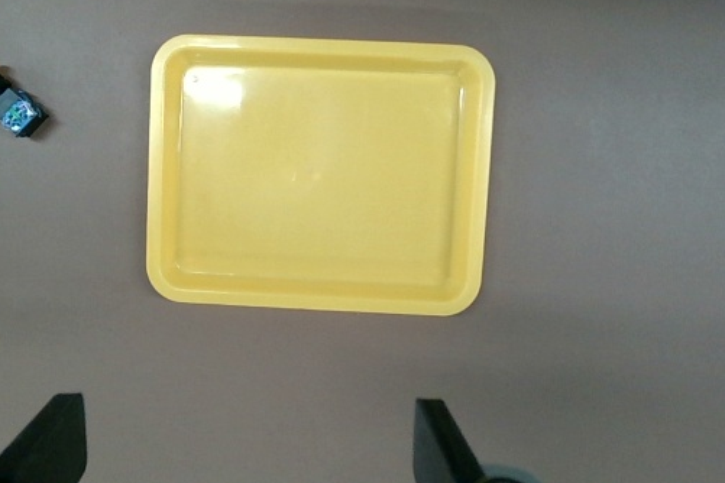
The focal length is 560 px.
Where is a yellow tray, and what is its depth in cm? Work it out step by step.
Position in the image: (319, 167)
Endpoints: (149, 165), (487, 182)
Span in pixels = √((487 − 149)² + (182 − 165)²) = 338 px
True span ≈ 33.5 cm
Distance = focal length × true span ÷ span in pixels = 560 × 33.5 ÷ 338 = 55.5 cm
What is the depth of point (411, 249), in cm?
57.9
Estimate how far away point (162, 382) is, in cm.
59.9
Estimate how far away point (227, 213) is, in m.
0.58
